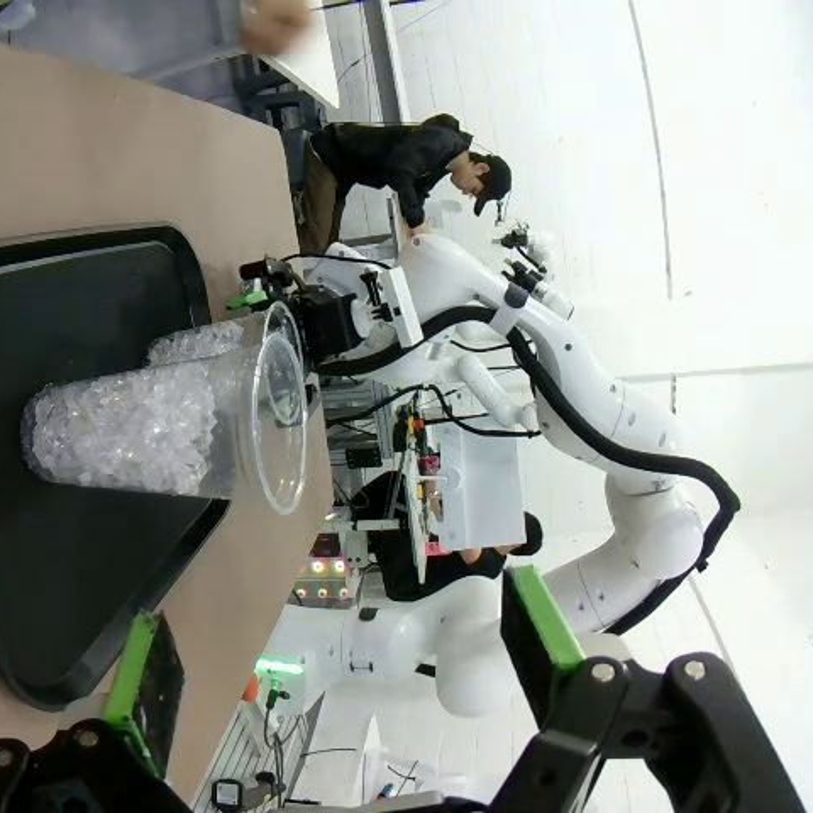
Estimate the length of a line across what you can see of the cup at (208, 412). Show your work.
Real size ≈ 15.6 cm
Opposite edges: (44, 389), (305, 426)
Size in the image = √((305 − 44)² + (426 − 389)²) = 264 px
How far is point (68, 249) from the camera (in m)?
0.363
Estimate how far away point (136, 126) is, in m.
0.442
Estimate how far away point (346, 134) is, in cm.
231.8
